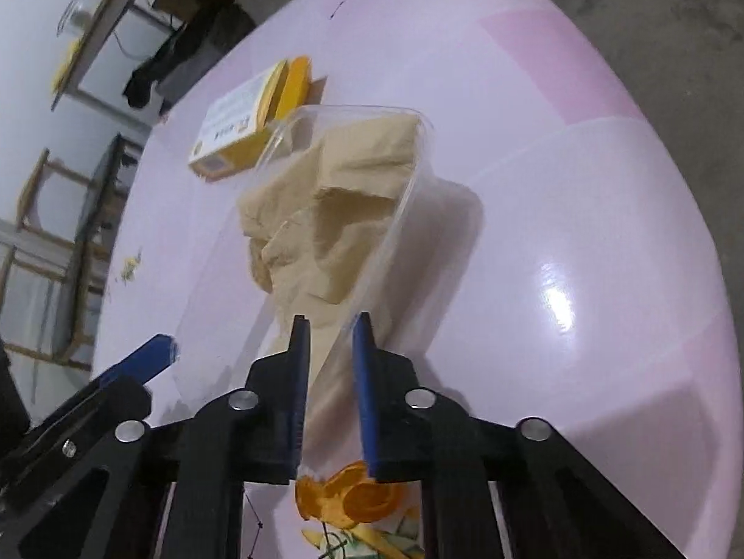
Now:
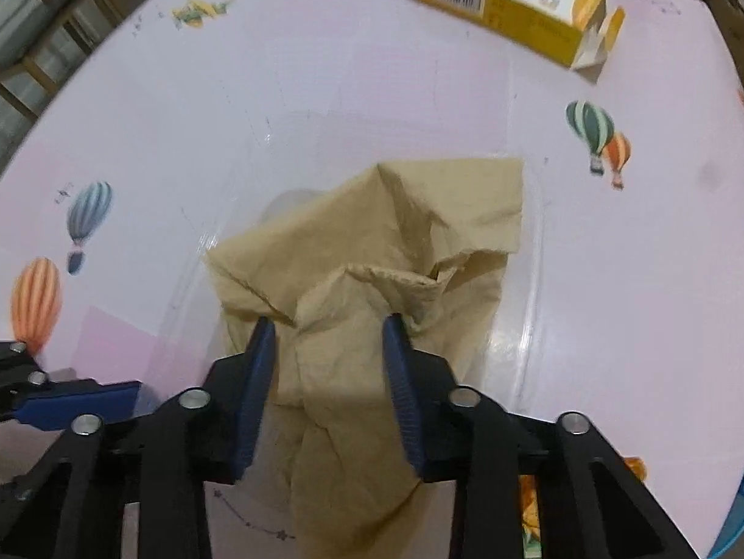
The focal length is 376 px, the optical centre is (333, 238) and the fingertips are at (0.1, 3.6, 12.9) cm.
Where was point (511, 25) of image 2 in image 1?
[244, 159]
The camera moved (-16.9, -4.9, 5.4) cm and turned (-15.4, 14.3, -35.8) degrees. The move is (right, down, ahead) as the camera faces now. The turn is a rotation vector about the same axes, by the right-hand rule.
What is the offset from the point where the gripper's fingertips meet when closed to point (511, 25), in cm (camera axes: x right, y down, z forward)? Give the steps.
Same point in image 1: (244, 159)
Lens distortion: too large to triangulate
Estimated depth ≈ 18.5 cm
Right of the camera ≈ 10.9 cm
Down from the camera ≈ -13.0 cm
From the fingertips = (right, down, depth) - fingertips = (10.9, -13.0, 18.5) - (0.1, 3.6, 12.9) = (10.8, -16.6, 5.6) cm
If I closed now, would that point be between the fingertips? no
